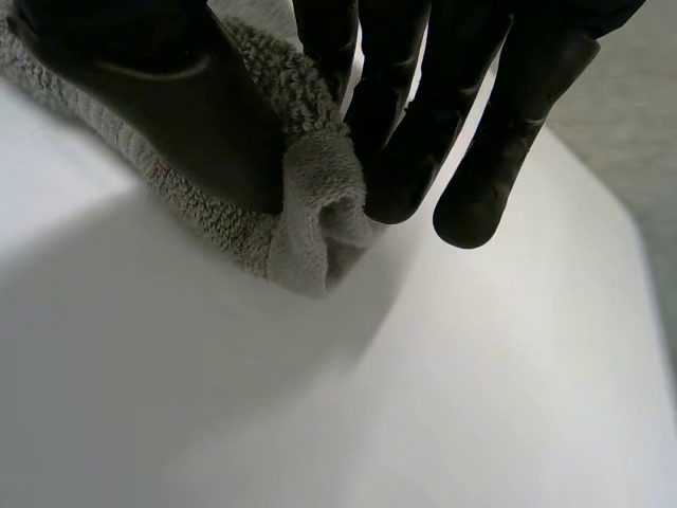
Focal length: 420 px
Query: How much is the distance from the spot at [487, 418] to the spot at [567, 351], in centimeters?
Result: 9.6
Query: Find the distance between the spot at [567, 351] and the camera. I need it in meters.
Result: 0.251
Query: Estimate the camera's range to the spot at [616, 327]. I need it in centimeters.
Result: 31.0
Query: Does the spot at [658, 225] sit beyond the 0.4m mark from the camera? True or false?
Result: true
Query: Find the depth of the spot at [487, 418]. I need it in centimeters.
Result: 19.0
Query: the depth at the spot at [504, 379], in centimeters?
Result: 20.6
